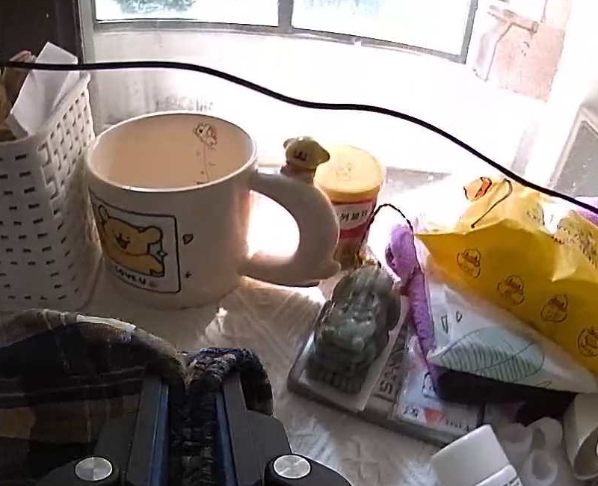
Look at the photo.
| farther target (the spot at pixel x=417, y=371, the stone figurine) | the spot at pixel x=417, y=371 |
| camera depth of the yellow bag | 217mm |
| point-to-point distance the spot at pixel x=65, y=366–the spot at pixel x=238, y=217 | 139mm |
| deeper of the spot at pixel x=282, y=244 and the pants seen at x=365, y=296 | not in the image |
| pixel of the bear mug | x=172, y=214 |
